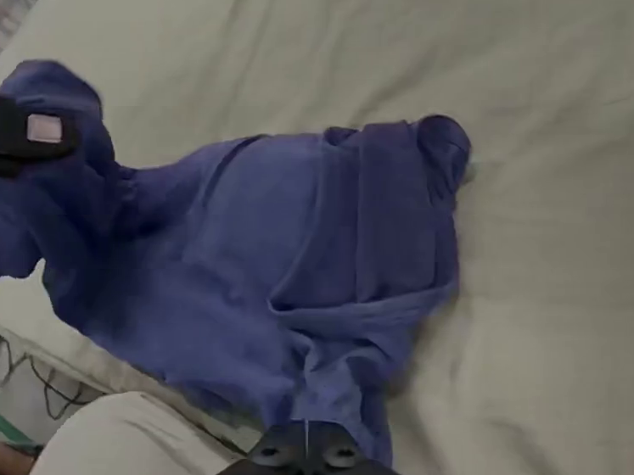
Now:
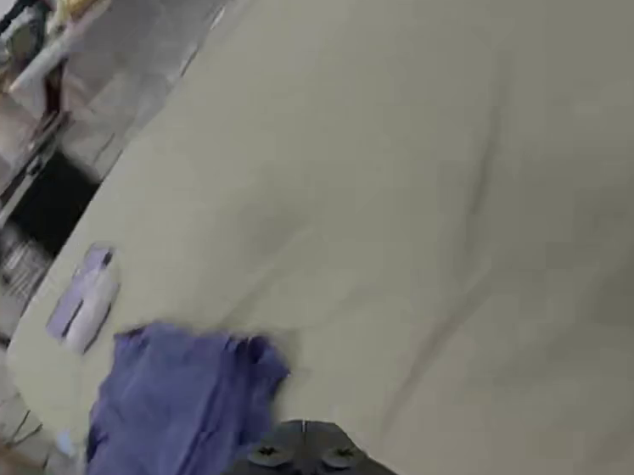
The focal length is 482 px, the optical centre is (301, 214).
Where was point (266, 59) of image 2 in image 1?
out of view
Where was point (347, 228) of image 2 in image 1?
[142, 61]
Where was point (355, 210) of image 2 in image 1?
[149, 46]
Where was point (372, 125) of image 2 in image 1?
out of view
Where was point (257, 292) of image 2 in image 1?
hidden
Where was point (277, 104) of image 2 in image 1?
out of view
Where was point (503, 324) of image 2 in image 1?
[237, 97]
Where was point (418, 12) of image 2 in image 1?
out of view
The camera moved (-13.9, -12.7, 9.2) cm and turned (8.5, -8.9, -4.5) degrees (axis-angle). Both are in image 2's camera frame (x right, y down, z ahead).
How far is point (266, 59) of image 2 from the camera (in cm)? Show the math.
Match in image 1: out of view, so can't triangulate
Depth ~ 86.2 cm
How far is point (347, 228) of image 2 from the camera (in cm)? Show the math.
Match in image 1: (142, 61)
Lens distortion: too large to triangulate
Depth ~ 49.7 cm
